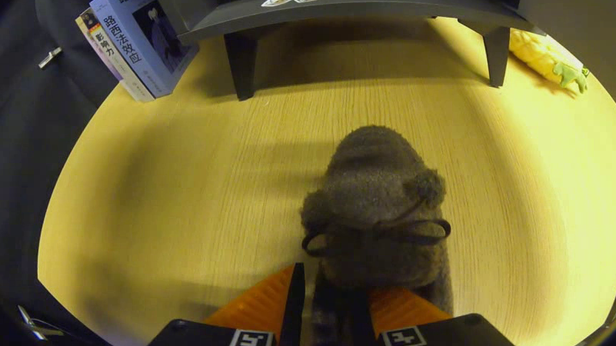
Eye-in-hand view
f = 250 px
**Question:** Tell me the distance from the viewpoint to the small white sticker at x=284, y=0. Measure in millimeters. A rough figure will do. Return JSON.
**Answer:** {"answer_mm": 181}

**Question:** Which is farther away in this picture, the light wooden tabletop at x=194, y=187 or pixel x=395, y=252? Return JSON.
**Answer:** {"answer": "light wooden tabletop at x=194, y=187"}

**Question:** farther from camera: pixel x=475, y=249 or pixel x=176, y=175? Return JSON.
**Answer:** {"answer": "pixel x=176, y=175"}

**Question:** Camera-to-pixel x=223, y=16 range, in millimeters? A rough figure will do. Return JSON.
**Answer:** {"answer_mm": 185}

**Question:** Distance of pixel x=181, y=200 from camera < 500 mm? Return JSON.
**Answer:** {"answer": true}

